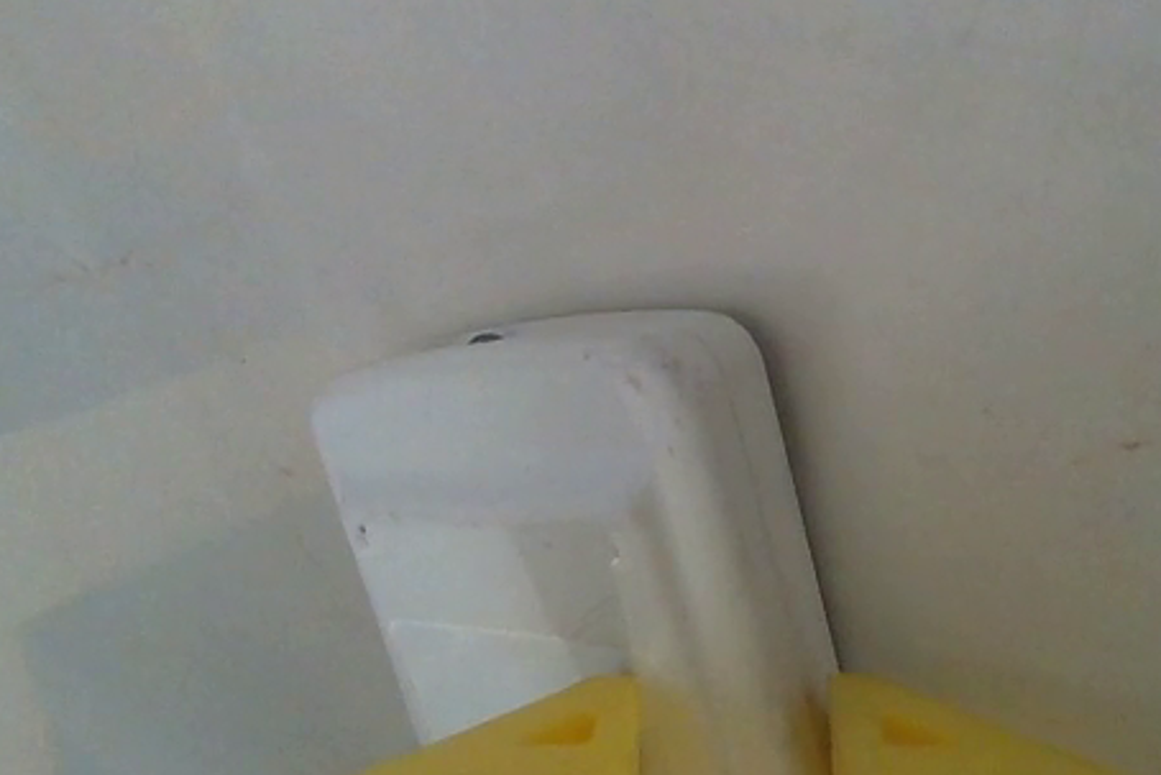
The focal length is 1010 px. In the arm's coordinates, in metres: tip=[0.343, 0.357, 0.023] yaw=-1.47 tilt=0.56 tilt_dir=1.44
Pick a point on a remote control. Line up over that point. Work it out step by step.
Remote control: at (556, 492)
Spot straight below the gripper: (743, 724)
Error right in the picture ~ -0.013 m
Error up in the picture ~ 0.025 m
Picture right, in the arm's axes = (cos(yaw), sin(yaw)) = (cos(-1.47), sin(-1.47)) = (0.101, -0.995)
Picture up, in the arm's axes = (-sin(yaw), cos(yaw)) = (0.995, 0.101)
Move = error right * picture right + error up * picture up = -0.013 * (0.101, -0.995) + 0.025 * (0.995, 0.101) = (0.024, 0.015) m
New position = tip + move = (0.343, 0.357) + (0.024, 0.015) = (0.367, 0.372) m
Length of the move = sqrt(0.024**2 + 0.015**2) = 0.028 m
Already lined up (within 0.02 m)? 0.028 >= 0.02, so no
